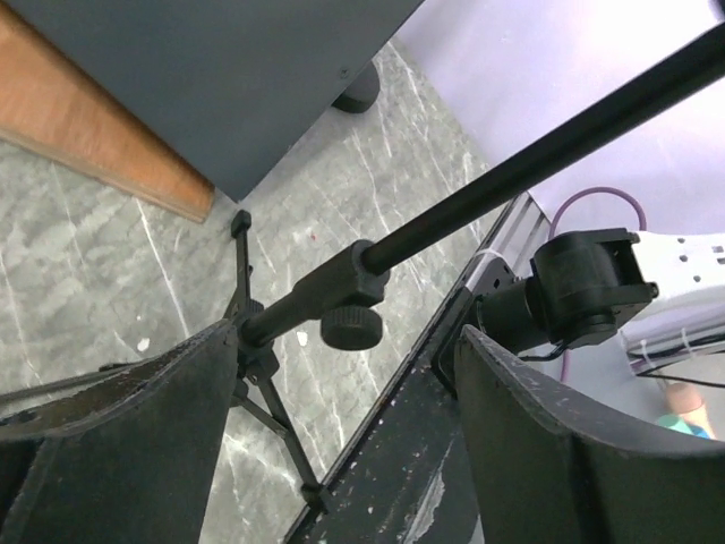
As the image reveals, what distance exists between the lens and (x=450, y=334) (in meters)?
0.435

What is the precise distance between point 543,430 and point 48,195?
0.284m

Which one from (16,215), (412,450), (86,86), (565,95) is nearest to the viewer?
(16,215)

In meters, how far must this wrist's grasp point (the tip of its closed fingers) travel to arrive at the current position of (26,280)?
0.187

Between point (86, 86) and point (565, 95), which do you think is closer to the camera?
point (86, 86)

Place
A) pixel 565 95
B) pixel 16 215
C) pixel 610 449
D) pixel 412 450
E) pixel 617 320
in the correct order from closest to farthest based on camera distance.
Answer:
pixel 610 449
pixel 16 215
pixel 412 450
pixel 617 320
pixel 565 95

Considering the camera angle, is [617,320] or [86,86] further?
[617,320]

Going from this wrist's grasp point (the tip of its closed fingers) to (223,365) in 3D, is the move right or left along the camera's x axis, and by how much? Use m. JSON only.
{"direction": "left", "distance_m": 0.032}

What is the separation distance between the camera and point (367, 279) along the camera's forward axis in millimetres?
168

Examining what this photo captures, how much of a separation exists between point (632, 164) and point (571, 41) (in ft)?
0.566

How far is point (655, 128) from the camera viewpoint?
1.924 feet

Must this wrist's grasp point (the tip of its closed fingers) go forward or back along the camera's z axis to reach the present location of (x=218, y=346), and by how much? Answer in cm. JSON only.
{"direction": "back", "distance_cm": 2.5}

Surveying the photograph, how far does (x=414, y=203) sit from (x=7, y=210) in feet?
1.130

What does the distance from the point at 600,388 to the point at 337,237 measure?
41.3 cm

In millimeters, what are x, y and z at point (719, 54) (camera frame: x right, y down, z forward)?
(70, -43, 95)

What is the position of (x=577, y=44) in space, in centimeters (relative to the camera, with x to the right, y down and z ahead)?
(25.8, -27.2, 58.2)

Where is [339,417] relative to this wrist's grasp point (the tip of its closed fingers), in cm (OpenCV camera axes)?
(-1.1, 8.1, 18.3)

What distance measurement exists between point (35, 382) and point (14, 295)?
0.145 ft

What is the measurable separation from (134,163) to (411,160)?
1.010 feet

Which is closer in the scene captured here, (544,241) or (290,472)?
(290,472)

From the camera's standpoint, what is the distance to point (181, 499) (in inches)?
4.00

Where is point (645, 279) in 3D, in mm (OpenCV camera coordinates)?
(218, 6, 373)

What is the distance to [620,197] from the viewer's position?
2.113ft

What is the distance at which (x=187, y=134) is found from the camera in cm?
28.4

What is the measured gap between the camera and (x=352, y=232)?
1.373ft

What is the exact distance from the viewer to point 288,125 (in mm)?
279

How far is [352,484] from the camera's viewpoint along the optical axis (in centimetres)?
31.7
